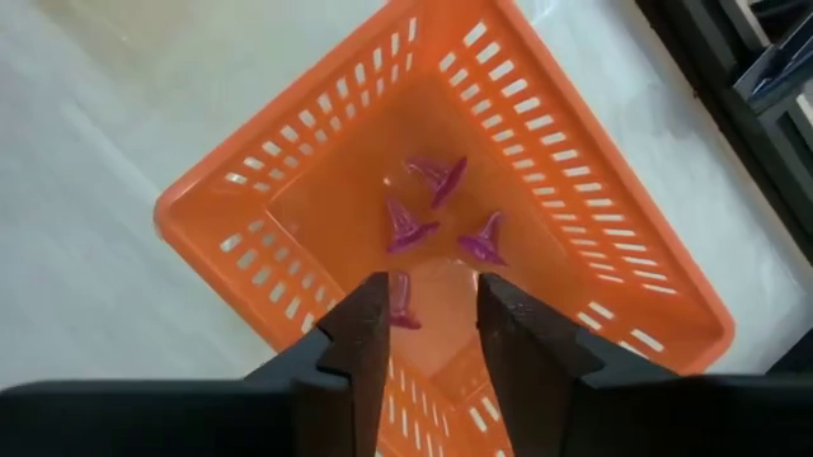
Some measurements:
Estimate how much forward motion is left before the fingertips come level with the orange basket seen at x=441, y=84. A rough figure will do.
=> 8 cm more.
Do the fingers need to come up or go down in the wrist cam's view to aim at the orange basket seen at x=441, y=84?
=> Direction: up.
